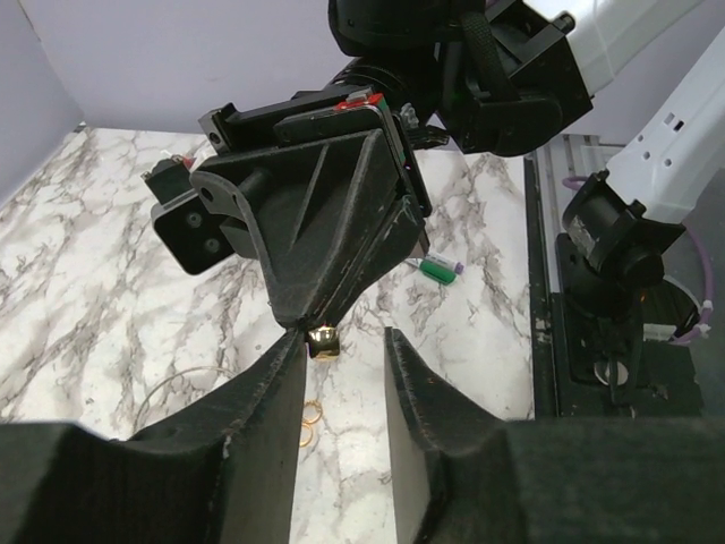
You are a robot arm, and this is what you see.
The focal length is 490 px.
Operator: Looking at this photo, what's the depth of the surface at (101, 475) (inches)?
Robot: approximately 1.4 inches
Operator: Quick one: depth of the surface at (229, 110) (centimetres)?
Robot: approximately 22.9 centimetres
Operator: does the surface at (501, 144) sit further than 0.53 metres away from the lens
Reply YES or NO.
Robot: NO
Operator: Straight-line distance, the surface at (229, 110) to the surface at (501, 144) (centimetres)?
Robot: approximately 14.8 centimetres
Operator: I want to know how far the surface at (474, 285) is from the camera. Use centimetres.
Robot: approximately 54.4 centimetres
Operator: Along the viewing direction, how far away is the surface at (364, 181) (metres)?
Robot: approximately 0.170 metres
